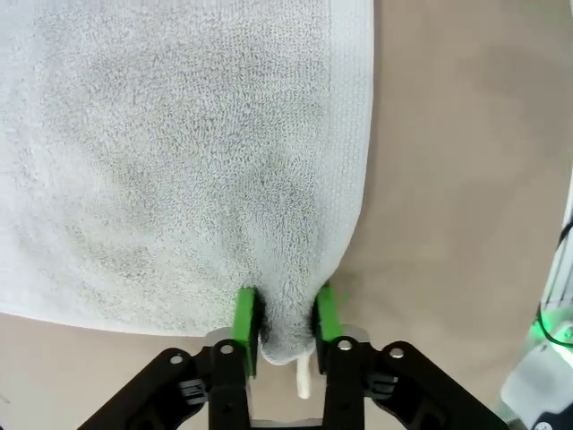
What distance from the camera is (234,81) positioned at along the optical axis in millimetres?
123

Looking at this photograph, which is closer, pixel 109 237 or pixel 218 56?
pixel 218 56

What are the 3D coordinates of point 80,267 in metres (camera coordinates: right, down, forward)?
(-0.115, 0.026, 0.156)

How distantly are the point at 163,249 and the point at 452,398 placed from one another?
0.136 m

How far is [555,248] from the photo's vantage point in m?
0.141

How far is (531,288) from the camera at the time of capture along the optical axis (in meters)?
0.150

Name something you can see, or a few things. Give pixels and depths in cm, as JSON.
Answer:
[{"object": "tan desk", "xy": [466, 179], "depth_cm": 13.2}]

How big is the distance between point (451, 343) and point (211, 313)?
0.137 metres

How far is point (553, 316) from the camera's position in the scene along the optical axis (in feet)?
1.012

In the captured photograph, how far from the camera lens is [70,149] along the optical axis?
0.134 metres

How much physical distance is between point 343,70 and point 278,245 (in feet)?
0.259

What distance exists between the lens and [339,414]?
0.252 feet

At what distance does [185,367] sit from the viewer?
0.094m

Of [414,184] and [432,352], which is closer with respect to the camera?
[414,184]

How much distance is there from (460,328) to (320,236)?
0.102 meters

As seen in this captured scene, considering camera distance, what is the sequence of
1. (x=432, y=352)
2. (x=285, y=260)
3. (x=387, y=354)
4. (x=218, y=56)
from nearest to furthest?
1. (x=387, y=354)
2. (x=218, y=56)
3. (x=285, y=260)
4. (x=432, y=352)

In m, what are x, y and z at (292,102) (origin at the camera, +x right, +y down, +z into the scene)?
(0.003, -0.048, 0.125)

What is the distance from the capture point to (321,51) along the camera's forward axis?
4.61 inches
